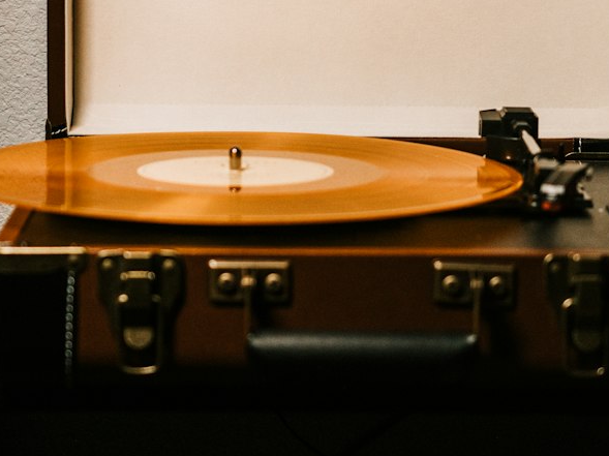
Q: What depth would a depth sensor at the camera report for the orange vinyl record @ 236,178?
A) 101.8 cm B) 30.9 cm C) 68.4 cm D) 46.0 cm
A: A
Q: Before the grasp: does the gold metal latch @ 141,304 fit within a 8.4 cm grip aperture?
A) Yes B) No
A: A
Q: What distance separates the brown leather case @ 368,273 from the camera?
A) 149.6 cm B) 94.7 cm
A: B
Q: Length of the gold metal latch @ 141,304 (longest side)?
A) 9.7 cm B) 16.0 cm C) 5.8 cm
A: C
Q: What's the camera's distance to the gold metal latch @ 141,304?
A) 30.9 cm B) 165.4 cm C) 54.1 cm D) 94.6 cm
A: D
